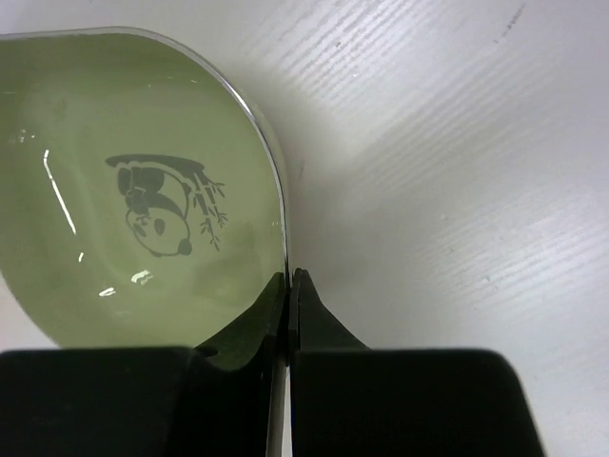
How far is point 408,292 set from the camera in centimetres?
16.7

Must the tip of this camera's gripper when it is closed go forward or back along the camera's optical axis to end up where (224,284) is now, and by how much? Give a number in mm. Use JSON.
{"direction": "forward", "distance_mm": 25}

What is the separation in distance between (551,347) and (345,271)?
95 mm

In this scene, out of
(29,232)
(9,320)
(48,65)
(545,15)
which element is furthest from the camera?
(9,320)

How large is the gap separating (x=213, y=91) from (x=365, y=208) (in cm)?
7.7

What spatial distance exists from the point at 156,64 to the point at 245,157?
0.049 meters

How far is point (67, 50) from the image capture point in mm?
143

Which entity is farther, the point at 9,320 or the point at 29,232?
the point at 9,320

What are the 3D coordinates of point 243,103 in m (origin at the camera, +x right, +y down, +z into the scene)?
(-0.025, -0.050, 0.147)

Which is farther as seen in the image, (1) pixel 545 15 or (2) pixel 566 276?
(2) pixel 566 276

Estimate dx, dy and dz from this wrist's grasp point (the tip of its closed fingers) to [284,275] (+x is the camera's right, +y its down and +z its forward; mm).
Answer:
(-3, -3, -12)

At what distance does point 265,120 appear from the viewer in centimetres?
15.3

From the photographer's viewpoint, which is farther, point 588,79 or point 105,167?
point 105,167

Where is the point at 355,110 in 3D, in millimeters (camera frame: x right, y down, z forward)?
(19, -47, 148)

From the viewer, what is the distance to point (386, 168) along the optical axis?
0.498ft

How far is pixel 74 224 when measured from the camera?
177mm

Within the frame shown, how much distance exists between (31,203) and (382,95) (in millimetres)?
162

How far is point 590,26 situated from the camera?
0.125m

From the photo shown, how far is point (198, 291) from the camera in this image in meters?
0.178

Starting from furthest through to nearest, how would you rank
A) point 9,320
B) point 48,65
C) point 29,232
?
point 9,320
point 29,232
point 48,65

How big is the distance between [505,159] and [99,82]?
0.165 metres

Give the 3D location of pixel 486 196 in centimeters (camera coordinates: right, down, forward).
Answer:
(7.1, -1.4, 14.8)

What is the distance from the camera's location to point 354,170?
0.155m

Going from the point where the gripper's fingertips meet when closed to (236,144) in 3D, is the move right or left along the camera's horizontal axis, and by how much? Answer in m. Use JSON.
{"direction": "left", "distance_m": 0.023}

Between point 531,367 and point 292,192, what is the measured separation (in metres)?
0.132

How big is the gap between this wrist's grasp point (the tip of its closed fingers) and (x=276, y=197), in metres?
0.035

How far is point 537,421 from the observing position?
17.4 centimetres
